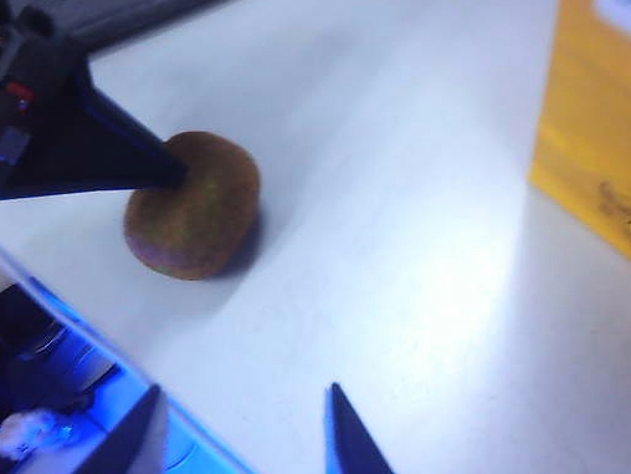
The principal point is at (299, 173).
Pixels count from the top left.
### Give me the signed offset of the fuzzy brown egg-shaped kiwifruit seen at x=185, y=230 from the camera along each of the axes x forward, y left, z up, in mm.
[250, 50, -25]

